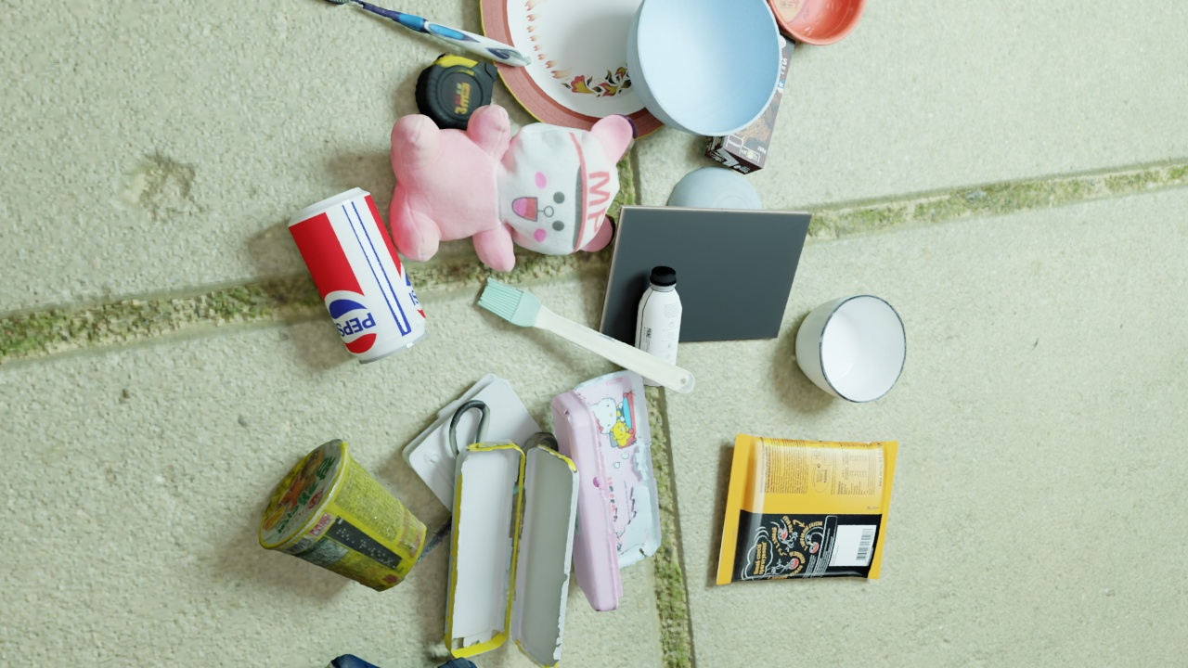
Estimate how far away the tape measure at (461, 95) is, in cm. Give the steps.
Edge pixels: (415, 91), (492, 91)
Real size ≈ 6.7 cm
Size in pixels = 492 - 415 = 77 px
Focal length ≈ 850 px
Distance = focal length · real size / size in pixels = 850 · 6.7 / 77 = 74.0 cm
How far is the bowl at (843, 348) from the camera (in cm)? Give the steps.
Edge pixels: (795, 348), (905, 348)
Real size ≈ 11.8 cm
Size in pixels = 905 - 795 = 110 px
Distance = focal length · real size / size in pixels = 850 · 11.8 / 110 = 91.2 cm
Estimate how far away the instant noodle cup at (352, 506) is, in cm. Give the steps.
Edge pixels: (275, 488), (424, 544)
Real size ≈ 13.2 cm
Size in pixels = √((424 - 275)² + (544 - 488)²) = 159 px
Distance = focal length · real size / size in pixels = 850 · 13.2 / 159 = 70.6 cm
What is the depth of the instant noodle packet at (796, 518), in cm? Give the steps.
Edge pixels: (725, 509), (888, 509)
Real size ≈ 17.8 cm
Size in pixels = 888 - 725 = 163 px
Distance = focal length · real size / size in pixels = 850 · 17.8 / 163 = 92.8 cm
